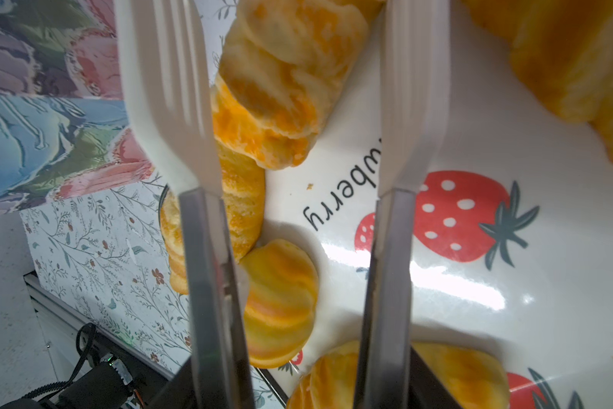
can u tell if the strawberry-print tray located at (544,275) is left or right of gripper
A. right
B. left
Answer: A. right
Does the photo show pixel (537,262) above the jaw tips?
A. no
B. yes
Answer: B. yes
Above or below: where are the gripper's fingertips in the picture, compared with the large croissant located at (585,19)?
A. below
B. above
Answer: A. below
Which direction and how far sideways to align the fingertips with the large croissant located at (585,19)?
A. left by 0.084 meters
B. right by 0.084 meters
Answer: B. right by 0.084 meters
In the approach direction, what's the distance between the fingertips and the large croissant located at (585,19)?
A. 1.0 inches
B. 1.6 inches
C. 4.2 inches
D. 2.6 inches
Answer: A. 1.0 inches
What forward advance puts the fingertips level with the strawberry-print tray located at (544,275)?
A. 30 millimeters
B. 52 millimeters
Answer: A. 30 millimeters
